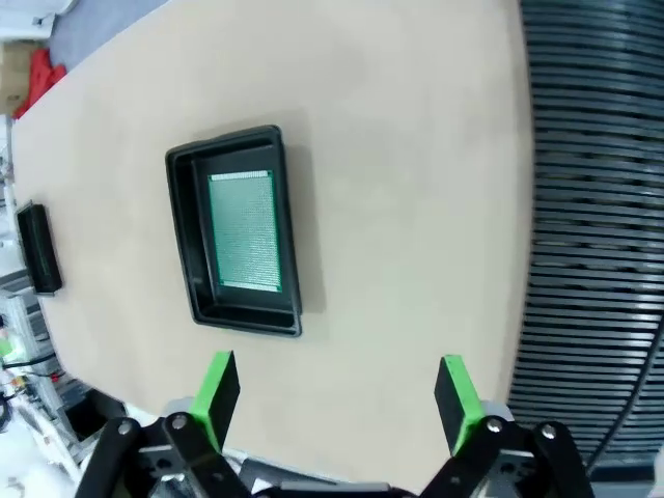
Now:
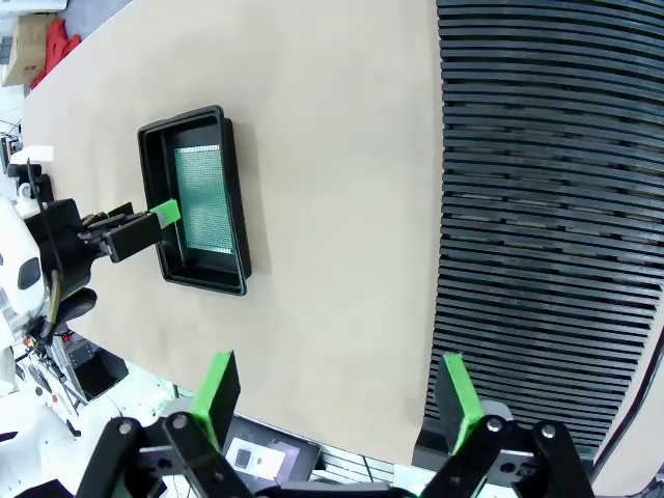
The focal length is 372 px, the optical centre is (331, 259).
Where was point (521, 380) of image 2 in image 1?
[598, 396]
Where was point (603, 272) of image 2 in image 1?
out of view
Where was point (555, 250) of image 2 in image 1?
[633, 268]
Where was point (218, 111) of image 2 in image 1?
[275, 131]
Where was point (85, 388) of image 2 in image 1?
[78, 430]
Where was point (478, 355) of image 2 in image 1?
[560, 378]
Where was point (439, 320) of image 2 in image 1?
[524, 347]
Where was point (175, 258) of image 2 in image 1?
[206, 298]
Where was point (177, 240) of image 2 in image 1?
[209, 277]
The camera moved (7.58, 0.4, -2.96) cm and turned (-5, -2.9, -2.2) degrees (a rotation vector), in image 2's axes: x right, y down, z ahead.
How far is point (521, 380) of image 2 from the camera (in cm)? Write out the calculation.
Match in image 1: (598, 396)
Lens distortion: too large to triangulate
Depth: about 26.8 cm
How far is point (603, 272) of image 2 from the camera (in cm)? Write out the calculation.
Match in image 1: out of view, so can't triangulate
Depth: about 21.2 cm
